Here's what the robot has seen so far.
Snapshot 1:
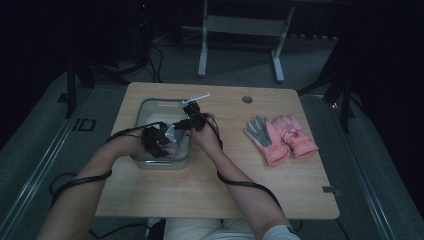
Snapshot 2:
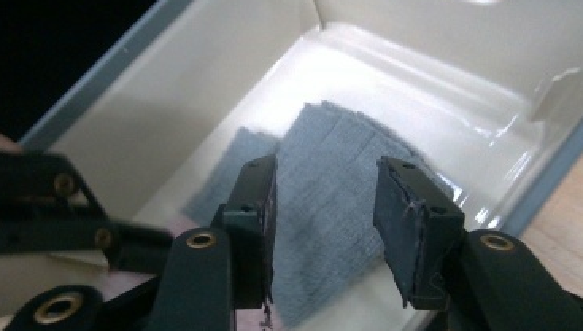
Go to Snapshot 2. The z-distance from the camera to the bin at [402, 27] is 0.212 metres.
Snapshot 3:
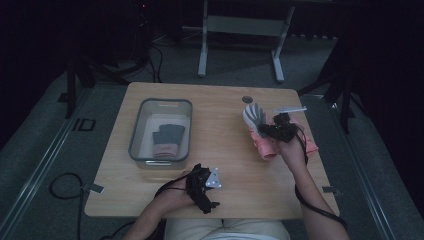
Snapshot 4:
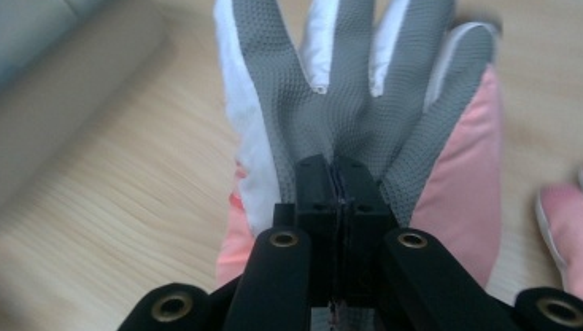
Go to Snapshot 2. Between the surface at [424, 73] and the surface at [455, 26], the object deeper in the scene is the surface at [424, 73].
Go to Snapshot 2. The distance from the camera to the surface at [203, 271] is 0.062 metres.
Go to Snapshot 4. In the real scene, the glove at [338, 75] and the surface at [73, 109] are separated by 0.234 metres, point to point.
